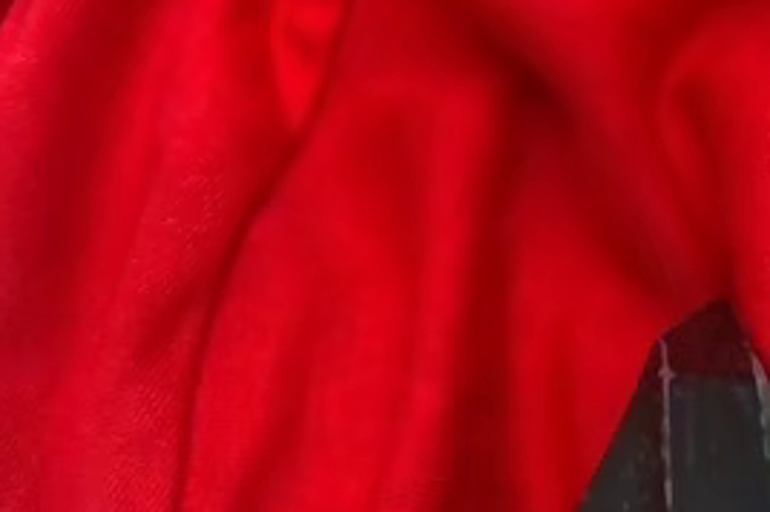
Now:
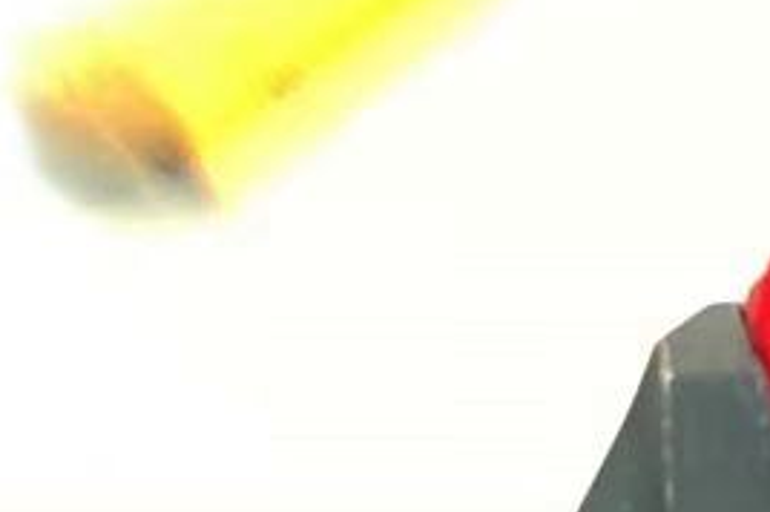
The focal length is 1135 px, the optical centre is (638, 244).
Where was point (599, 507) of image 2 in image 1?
on the gripper
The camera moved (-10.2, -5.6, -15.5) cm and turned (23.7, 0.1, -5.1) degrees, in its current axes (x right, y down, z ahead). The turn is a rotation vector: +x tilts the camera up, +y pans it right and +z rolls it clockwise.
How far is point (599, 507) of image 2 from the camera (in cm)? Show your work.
In image 1: it moves with the camera, so can't triangulate
Depth ≈ 7.0 cm
